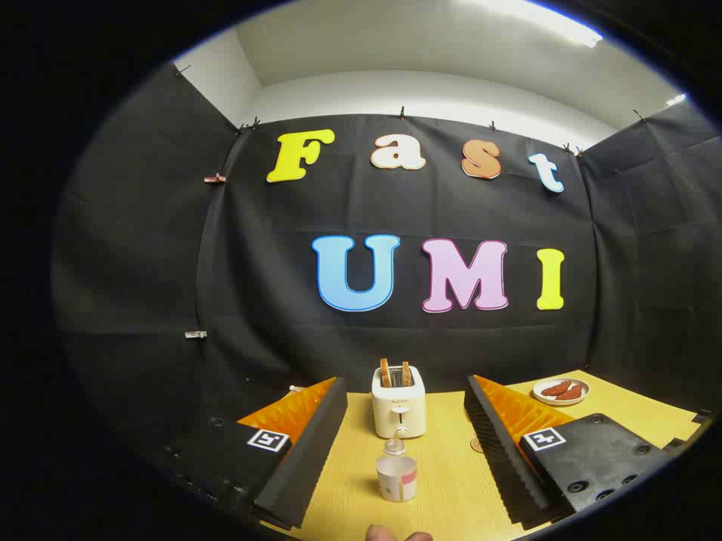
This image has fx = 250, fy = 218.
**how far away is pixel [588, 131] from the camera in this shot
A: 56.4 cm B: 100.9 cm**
B

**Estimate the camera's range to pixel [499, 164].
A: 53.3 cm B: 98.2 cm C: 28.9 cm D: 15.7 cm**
B

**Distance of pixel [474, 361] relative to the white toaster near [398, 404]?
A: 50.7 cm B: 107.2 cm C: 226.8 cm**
A

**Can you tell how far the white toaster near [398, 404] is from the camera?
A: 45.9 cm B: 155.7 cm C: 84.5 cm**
A

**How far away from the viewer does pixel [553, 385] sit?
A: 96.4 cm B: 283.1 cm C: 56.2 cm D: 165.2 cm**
C

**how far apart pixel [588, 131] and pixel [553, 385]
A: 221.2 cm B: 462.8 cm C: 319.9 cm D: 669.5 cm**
A

